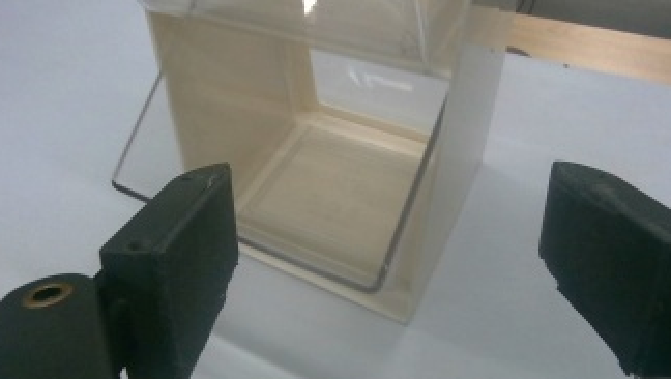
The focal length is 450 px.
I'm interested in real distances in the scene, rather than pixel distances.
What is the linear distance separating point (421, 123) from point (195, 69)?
0.15 m

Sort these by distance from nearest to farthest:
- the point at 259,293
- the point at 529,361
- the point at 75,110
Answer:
the point at 529,361
the point at 259,293
the point at 75,110

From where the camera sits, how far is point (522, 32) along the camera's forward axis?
0.42m

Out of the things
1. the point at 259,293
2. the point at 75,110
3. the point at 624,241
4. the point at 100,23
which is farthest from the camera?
the point at 100,23

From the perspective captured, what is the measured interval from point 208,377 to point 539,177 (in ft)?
0.73

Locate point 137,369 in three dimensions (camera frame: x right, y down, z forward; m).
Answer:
(-0.032, 0.029, 0.073)

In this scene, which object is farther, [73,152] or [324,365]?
[73,152]

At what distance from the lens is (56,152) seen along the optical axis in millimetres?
335

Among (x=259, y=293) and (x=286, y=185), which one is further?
(x=286, y=185)

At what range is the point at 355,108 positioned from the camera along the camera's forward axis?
1.074ft

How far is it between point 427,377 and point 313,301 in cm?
6.9

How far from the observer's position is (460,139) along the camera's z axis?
199 millimetres

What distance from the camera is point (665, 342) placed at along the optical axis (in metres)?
0.07

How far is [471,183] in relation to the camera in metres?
0.28

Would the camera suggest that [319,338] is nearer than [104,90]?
Yes

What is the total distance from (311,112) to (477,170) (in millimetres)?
122

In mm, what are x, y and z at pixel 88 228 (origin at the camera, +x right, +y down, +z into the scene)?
(-153, 25, 286)

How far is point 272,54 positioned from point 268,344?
0.17m

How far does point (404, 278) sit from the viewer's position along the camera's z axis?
0.24 meters

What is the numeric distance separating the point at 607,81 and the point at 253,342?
0.31 m

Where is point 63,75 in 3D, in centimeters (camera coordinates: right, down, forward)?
(-23.4, -9.8, 39.8)

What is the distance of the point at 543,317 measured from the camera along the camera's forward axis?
22.1 cm

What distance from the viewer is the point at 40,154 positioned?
0.34 meters
